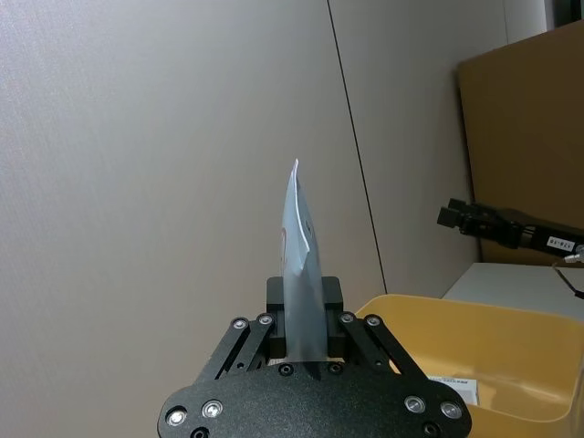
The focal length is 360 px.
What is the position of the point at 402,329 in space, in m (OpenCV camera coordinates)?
(0.199, 0.194, 0.636)

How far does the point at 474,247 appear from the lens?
0.959 meters

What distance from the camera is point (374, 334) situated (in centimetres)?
15.6

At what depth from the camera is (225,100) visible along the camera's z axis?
16.74 inches

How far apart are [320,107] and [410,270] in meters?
0.379

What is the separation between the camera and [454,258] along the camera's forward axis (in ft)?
2.843

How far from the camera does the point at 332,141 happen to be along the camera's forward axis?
56.1cm

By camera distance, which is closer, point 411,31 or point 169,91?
point 169,91

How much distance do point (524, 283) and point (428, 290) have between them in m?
0.231

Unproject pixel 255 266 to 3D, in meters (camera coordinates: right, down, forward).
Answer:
(-0.044, 0.058, 0.453)

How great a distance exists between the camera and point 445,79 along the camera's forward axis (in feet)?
2.760

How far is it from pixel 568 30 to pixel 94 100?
0.835 metres

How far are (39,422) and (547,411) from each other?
0.582 m

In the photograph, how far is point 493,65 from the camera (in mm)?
793

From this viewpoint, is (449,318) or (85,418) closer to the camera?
(85,418)

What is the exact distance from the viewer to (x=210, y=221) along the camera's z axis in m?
0.408

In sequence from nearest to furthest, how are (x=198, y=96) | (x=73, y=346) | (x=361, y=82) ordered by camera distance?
1. (x=73, y=346)
2. (x=198, y=96)
3. (x=361, y=82)

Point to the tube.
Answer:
[299,265]
